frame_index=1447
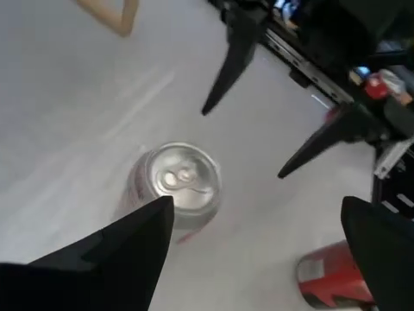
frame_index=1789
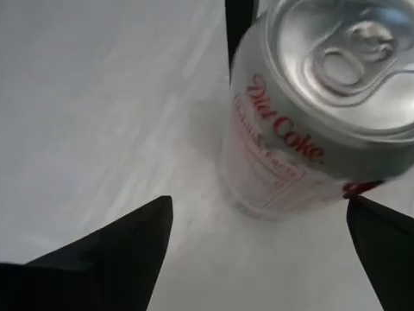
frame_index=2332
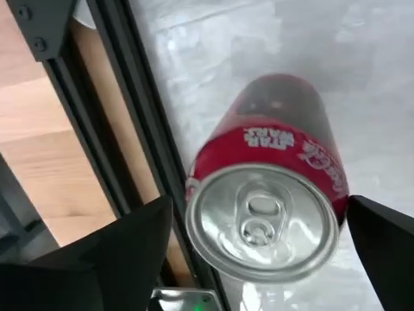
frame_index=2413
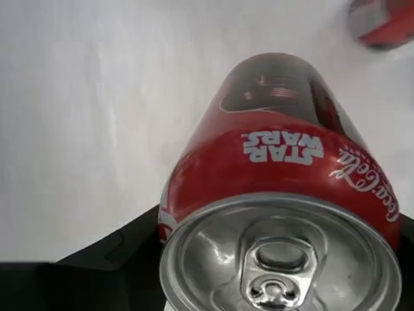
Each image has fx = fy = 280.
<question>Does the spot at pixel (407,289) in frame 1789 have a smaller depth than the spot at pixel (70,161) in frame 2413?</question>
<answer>Yes</answer>
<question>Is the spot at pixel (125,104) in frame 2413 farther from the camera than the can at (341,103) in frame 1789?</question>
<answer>Yes</answer>
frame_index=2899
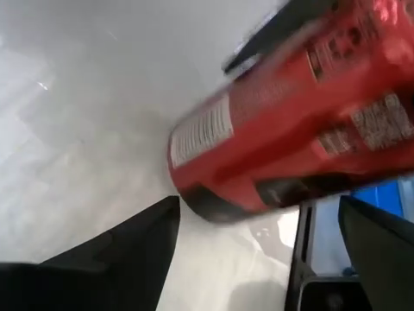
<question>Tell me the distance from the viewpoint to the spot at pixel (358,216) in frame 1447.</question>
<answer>3.5 in</answer>
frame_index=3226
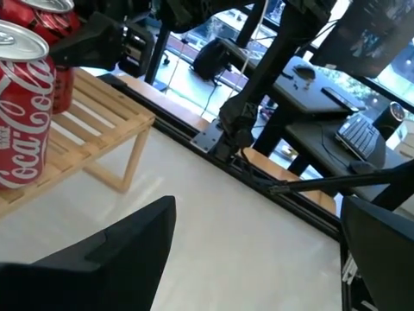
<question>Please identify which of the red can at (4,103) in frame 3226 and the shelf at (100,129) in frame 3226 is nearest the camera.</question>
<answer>The red can</answer>
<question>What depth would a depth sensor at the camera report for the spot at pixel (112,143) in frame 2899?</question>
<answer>5.1 in</answer>
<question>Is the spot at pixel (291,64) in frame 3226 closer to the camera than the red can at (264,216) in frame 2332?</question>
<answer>No</answer>
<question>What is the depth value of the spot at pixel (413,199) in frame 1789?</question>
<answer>7.0 in</answer>
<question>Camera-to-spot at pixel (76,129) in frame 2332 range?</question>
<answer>9.8 in</answer>
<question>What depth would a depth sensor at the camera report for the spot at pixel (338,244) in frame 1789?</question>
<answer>6.7 in</answer>
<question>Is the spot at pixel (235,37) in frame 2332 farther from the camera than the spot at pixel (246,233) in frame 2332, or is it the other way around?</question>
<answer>The spot at pixel (235,37) in frame 2332</answer>
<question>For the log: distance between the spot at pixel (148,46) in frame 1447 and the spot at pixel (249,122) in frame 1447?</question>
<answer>7.2 in</answer>
